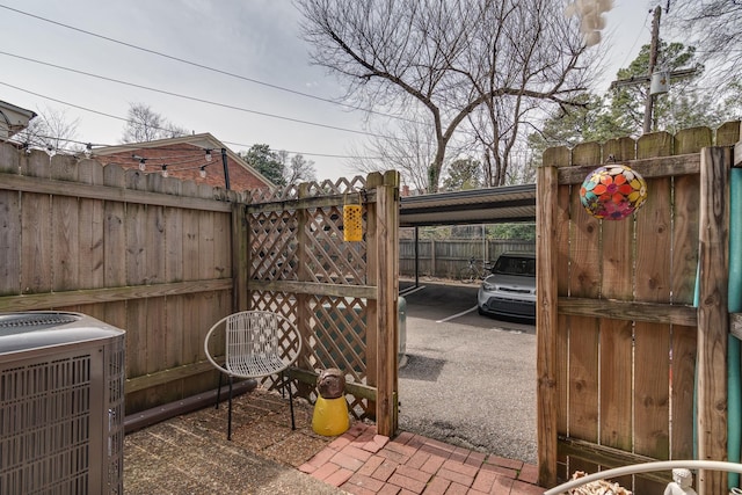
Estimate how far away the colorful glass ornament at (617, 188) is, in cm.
159.7
